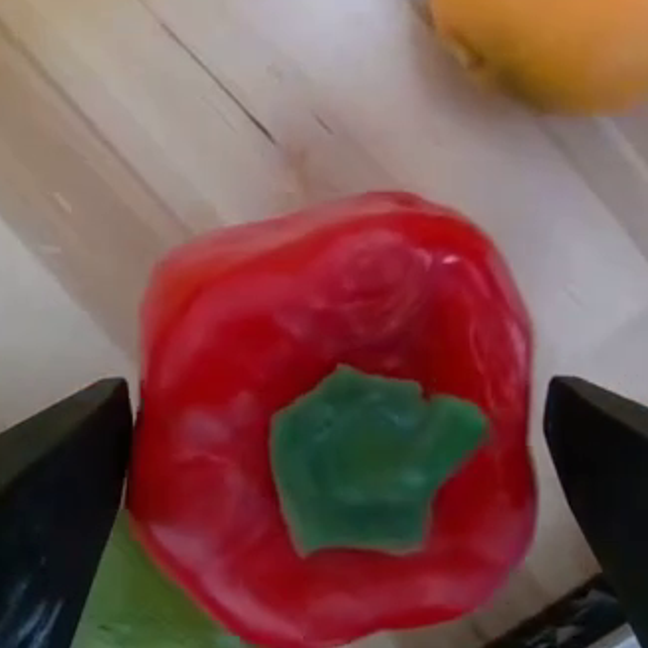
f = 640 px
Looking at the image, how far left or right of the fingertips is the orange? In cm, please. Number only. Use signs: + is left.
-4.7
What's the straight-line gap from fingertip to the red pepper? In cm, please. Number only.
1.7
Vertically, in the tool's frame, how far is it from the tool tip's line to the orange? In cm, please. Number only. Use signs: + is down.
-6.3
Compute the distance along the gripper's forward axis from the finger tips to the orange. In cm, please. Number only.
2.0
